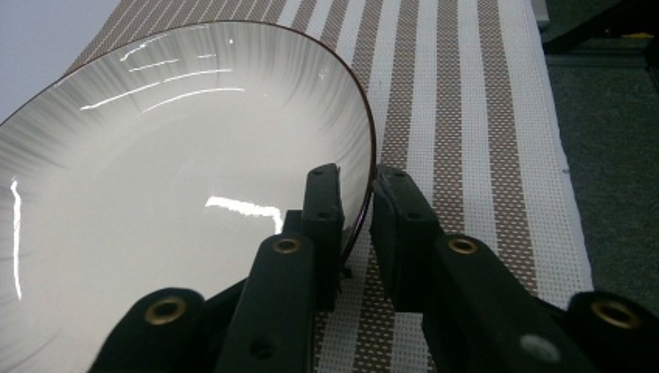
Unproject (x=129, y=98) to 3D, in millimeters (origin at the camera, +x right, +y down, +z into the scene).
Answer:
(-105, -47, 178)

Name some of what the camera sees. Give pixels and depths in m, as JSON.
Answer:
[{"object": "striped mat", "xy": [474, 94], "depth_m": 0.157}]

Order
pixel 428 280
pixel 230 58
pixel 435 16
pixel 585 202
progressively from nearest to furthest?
pixel 428 280, pixel 230 58, pixel 435 16, pixel 585 202

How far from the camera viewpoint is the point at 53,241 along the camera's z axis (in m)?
0.15

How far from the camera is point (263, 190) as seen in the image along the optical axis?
0.15 meters

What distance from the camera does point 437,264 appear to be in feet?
0.23

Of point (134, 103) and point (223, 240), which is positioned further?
point (134, 103)

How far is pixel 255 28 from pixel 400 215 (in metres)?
0.13

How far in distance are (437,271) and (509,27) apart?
16.8cm

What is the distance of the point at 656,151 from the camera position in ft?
2.71

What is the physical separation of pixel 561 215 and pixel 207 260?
5.24 inches

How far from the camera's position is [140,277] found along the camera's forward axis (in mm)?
133

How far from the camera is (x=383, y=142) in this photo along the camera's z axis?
0.15 metres

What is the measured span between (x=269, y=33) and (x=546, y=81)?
0.13 m

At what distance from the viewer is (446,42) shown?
0.18 meters

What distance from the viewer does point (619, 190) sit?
2.570ft

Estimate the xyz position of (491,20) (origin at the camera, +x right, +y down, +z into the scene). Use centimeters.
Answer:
(8.9, -9.1, 18.3)

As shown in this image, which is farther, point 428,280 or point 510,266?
point 510,266
